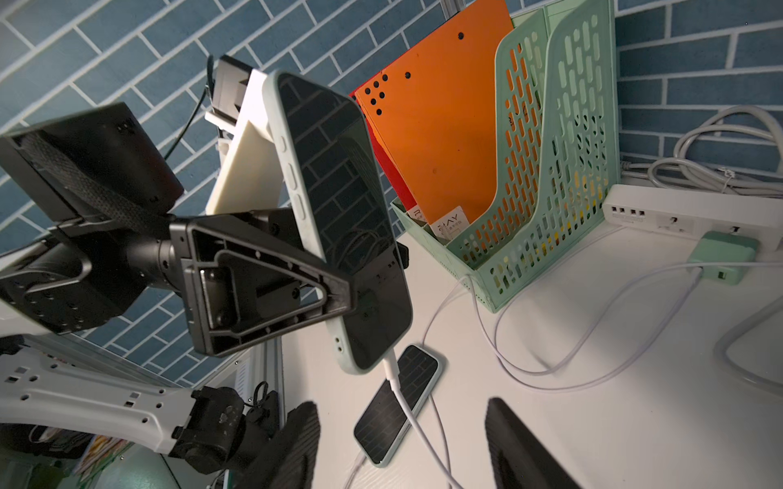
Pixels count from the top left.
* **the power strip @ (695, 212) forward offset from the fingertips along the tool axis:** 0.244m
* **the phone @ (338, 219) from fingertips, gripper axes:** Left by 0.029m, up by 0.041m and forward by 0.065m
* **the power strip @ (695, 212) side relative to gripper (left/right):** Right
